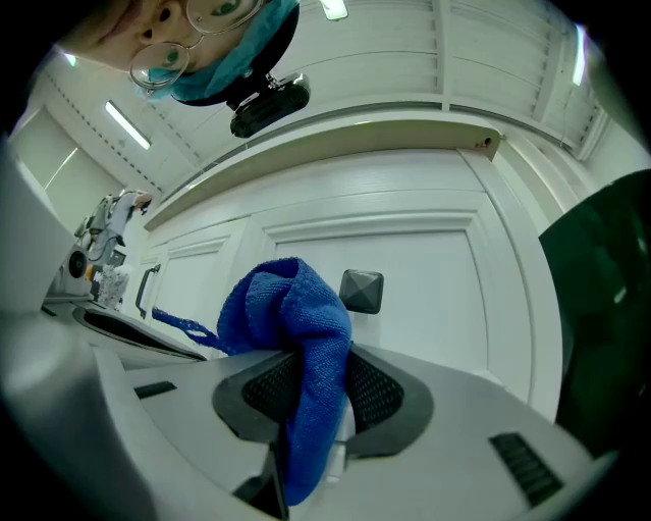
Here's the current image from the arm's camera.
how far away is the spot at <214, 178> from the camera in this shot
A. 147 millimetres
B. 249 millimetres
B
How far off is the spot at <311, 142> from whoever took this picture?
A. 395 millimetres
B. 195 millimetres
B
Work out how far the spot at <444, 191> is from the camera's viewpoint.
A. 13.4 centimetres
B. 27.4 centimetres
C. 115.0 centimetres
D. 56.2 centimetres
A
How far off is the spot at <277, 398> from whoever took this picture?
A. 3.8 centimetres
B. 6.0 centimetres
B
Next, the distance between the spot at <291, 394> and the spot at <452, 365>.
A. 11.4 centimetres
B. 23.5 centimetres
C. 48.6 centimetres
A
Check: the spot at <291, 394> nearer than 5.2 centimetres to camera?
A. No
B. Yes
A
